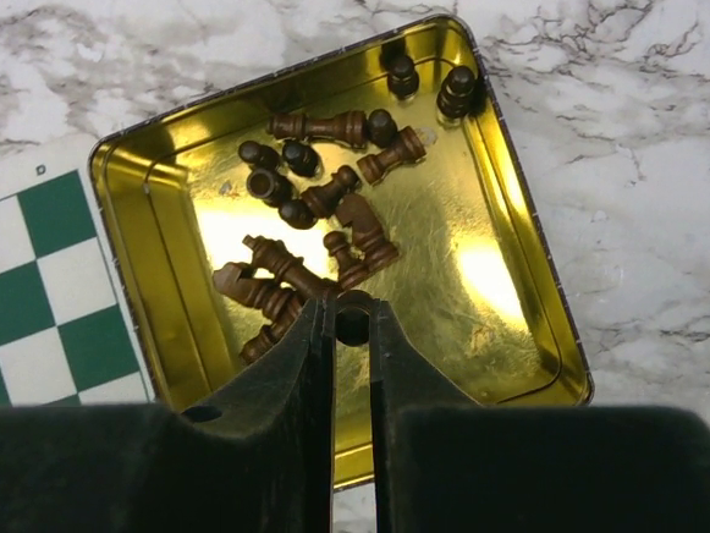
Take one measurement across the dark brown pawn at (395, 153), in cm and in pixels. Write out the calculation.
True size ≈ 3.0 cm
Edges: (363, 173), (418, 139)
Apparent size = √((418 - 363)² + (173 - 139)²) = 65 px
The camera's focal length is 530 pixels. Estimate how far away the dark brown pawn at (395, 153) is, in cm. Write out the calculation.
Distance = focal length · true size / apparent size = 530 · 3.0 / 65 = 24.5 cm
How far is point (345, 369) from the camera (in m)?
0.264
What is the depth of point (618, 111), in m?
0.259
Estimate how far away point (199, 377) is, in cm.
24.9
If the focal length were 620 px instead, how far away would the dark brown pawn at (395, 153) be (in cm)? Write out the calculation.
Distance = focal length · true size / apparent size = 620 · 3.0 / 65 = 28.6 cm
